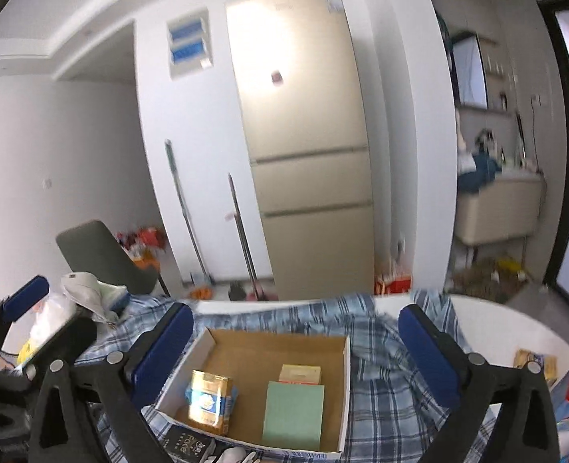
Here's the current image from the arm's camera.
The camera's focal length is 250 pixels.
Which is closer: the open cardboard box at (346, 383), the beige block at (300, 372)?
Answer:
The open cardboard box
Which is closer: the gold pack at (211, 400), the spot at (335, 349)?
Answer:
The gold pack at (211, 400)
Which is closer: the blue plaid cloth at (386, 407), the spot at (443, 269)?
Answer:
The blue plaid cloth at (386, 407)
